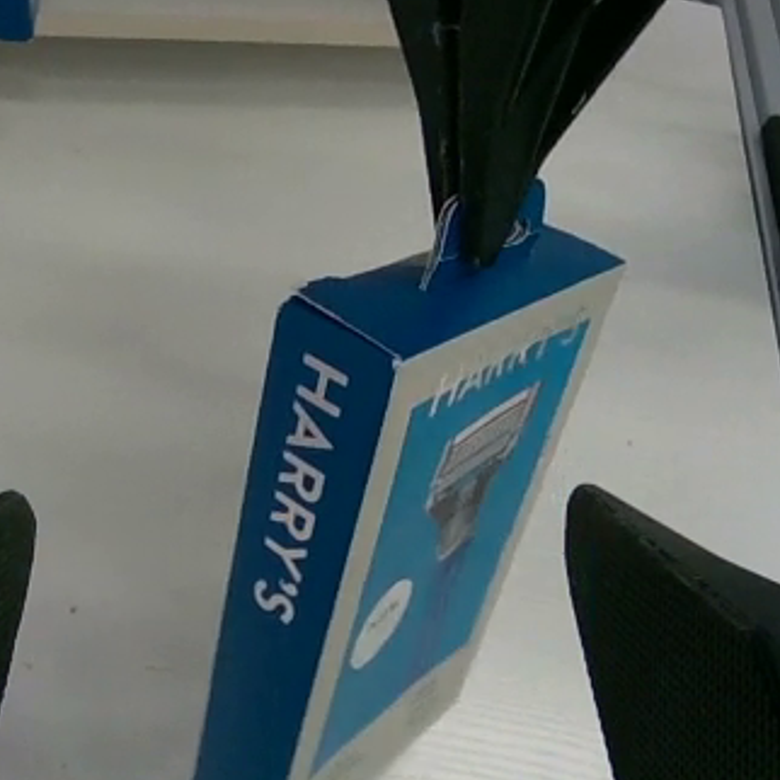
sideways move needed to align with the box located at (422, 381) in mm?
28 mm right
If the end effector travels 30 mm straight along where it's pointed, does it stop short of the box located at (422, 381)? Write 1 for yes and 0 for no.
1
